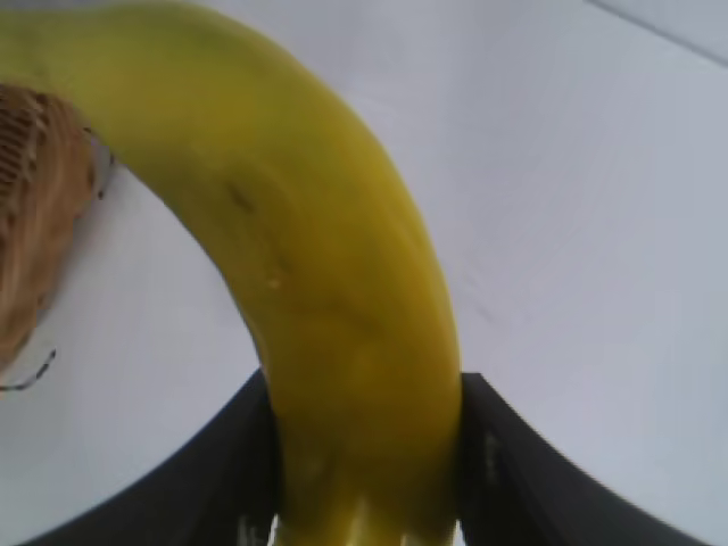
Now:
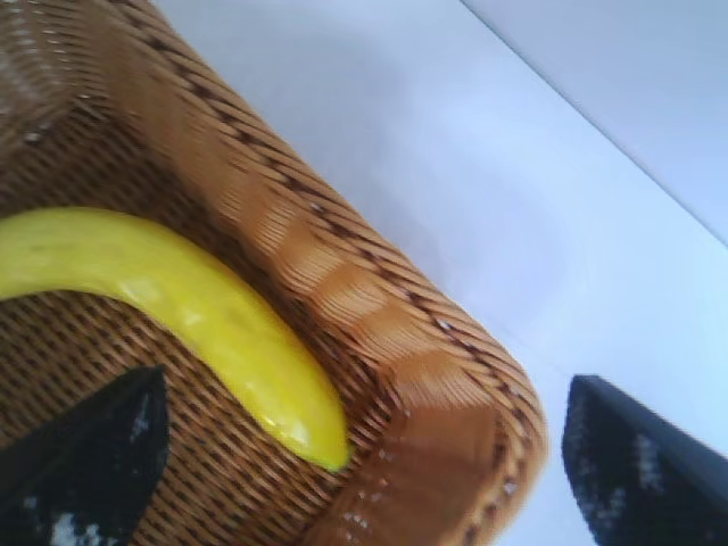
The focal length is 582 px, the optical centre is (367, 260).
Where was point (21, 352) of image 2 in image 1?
out of view
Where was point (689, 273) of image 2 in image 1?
out of view
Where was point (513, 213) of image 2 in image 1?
out of view
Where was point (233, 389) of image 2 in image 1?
out of view
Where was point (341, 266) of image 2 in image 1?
out of view
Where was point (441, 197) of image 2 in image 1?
out of view
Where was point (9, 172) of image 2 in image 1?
out of view
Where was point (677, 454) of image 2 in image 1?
on the gripper
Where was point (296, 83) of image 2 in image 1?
out of view
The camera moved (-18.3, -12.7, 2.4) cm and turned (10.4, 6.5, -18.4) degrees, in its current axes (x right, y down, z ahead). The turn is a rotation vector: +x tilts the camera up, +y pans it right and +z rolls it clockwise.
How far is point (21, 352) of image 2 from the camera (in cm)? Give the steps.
In image 1: out of view, so can't triangulate
Depth ~ 24.7 cm
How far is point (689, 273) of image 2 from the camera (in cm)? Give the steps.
In image 1: out of view, so can't triangulate
Depth ~ 31.0 cm
